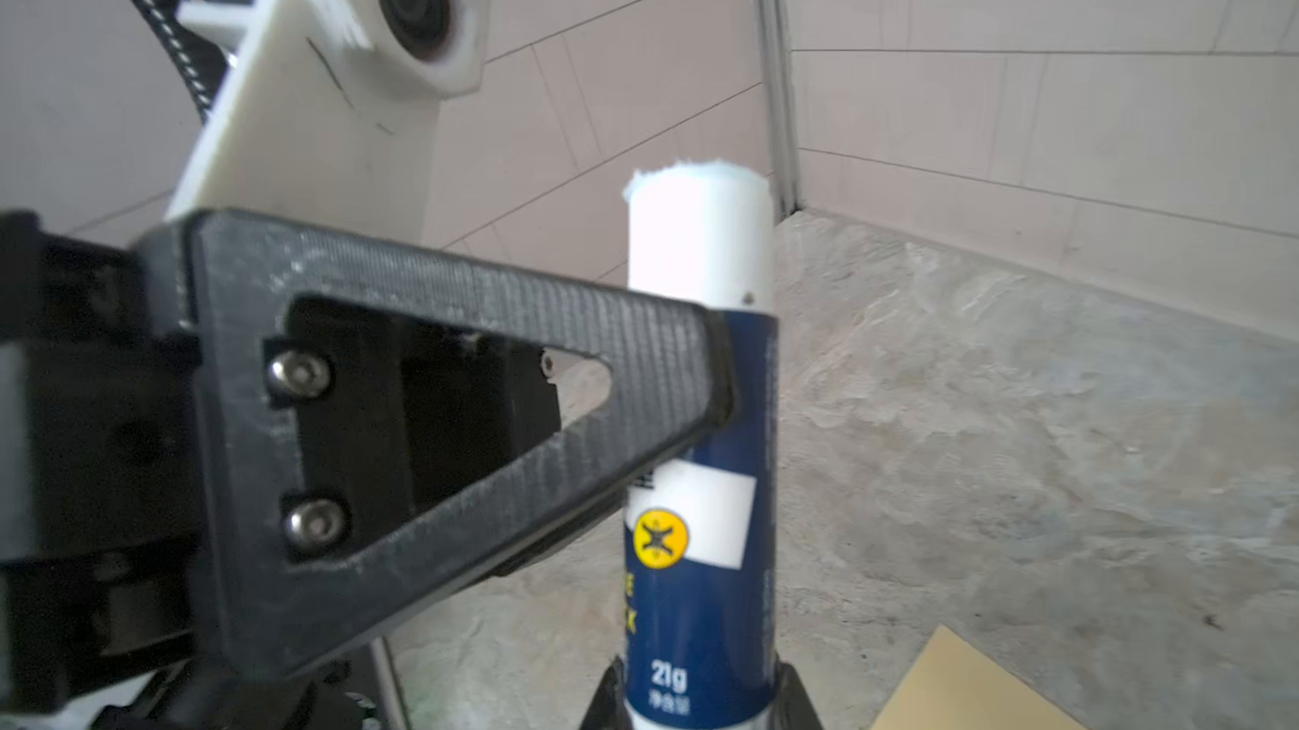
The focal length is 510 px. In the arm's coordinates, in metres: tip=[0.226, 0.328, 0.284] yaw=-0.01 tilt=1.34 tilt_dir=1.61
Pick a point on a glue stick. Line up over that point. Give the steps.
Glue stick: at (711, 611)
Where the gripper would land: (696, 696)
Error right in the image ≈ 0.009 m
Error up in the image ≈ 0.000 m
Image right, in the arm's axes = (cos(yaw), sin(yaw)) = (cos(-0.01), sin(-0.01)) = (1.000, -0.010)
Image up, in the arm's axes = (-sin(yaw), cos(yaw)) = (0.010, 1.000)
Move = error right × image right + error up × image up = 0.009 × (1.000, -0.010) + 0.000 × (0.010, 1.000) = (0.009, 0.000) m
Target = tip + move = (0.226, 0.328) + (0.009, 0.000) = (0.235, 0.328) m
Distance to move = √(0.009² + 0.000²) = 0.009 m
Lined up before the move (within 0.02 m)? 0.009 < 0.02, so yes
